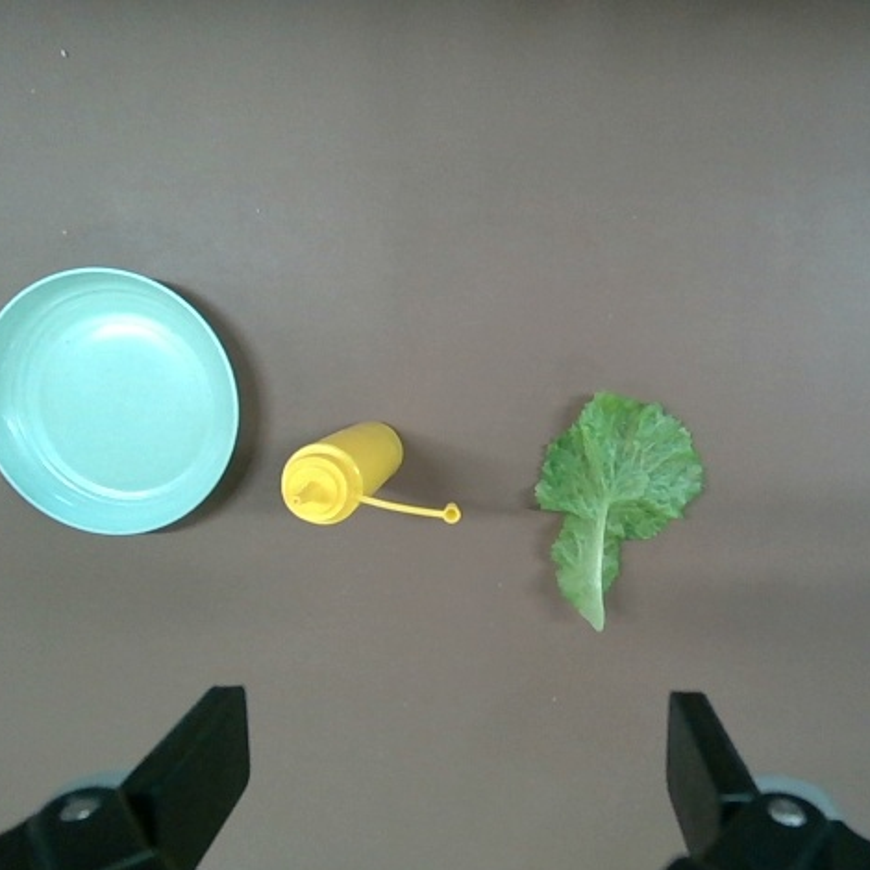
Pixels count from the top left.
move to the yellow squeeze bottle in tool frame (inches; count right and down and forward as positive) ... -3.4, -0.7, 9.6
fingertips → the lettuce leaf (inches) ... 15.1
